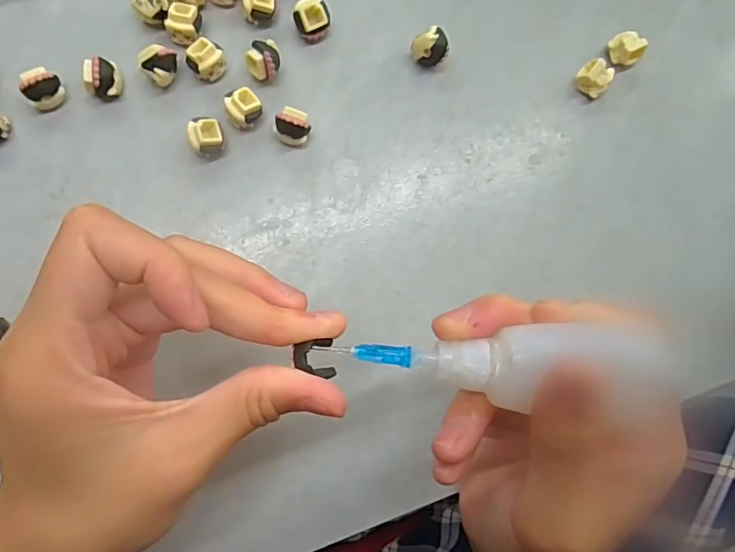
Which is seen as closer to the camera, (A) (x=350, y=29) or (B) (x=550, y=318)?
(B) (x=550, y=318)

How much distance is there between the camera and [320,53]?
0.818 feet

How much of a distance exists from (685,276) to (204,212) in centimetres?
22.7

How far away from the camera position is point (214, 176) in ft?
0.78

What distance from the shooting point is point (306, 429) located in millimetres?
228

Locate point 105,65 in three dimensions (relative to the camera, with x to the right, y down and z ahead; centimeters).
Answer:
(-11.5, -9.2, 22.6)

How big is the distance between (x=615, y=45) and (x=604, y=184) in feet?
0.22

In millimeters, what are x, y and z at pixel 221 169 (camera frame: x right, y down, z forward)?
(-67, -49, 239)

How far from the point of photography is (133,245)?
135mm

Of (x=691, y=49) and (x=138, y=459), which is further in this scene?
(x=691, y=49)

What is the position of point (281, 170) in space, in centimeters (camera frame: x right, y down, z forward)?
(-4.0, -4.9, 24.2)

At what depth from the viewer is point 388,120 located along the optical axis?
24.8cm

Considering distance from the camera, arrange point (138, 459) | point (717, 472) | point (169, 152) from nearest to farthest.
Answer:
1. point (138, 459)
2. point (169, 152)
3. point (717, 472)

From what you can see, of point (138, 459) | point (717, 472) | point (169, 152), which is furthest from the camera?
point (717, 472)

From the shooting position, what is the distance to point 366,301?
0.24m

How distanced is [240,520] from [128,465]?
0.302 feet

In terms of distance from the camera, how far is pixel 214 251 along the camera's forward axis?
17.4 centimetres

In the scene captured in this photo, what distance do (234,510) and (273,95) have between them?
0.19 meters

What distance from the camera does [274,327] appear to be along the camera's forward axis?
0.524ft

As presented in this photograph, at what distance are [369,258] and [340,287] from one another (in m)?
0.02

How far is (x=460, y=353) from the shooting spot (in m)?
0.16

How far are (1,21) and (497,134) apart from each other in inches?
9.30
